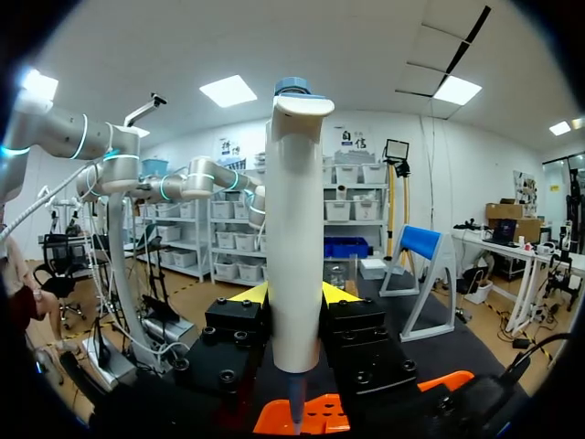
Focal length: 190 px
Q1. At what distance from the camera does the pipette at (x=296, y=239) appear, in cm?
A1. Maybe 7.9 centimetres.

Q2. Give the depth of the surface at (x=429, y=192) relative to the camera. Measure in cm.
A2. I'd say 236.2 centimetres.

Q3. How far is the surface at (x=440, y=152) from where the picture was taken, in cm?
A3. It's about 231.9 centimetres away.

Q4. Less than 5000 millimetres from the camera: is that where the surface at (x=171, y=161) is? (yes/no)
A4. Yes.

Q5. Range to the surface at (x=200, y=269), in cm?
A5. It's 258.1 centimetres away.

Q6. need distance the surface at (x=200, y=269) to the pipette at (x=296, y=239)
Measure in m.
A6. About 3.005 metres apart.

